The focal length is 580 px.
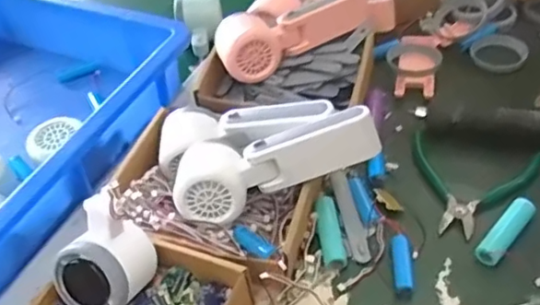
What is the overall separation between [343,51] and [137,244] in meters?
0.304

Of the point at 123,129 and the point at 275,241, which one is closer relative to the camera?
the point at 275,241

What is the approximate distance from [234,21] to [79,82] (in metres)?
0.213

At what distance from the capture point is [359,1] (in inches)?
24.11

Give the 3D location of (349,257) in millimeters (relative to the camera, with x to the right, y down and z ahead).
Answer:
(65, 86, 471)

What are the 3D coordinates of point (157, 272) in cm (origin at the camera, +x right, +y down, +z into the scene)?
(-8.8, 9.3, 44.3)

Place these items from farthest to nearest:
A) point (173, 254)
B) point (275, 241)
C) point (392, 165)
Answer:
point (392, 165) > point (275, 241) > point (173, 254)

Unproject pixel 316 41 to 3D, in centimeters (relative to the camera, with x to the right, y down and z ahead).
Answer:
(4.8, -11.4, 59.9)

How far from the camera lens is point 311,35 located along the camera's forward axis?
1.953ft

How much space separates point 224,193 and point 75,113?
0.930ft

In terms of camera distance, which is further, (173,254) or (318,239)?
(318,239)

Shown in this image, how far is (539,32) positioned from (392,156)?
263 millimetres

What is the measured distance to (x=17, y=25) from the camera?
28.09 inches

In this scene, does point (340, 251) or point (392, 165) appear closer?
point (340, 251)

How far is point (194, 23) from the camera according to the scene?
2.295ft

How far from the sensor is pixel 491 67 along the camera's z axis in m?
0.630

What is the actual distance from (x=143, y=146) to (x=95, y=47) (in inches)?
9.50

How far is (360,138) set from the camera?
45.6 cm

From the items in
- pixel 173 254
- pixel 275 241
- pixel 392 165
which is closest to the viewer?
pixel 173 254

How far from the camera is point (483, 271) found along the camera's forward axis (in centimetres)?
45.3

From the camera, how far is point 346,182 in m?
0.524

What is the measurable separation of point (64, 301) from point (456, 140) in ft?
1.223

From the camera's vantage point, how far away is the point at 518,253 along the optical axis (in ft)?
1.530
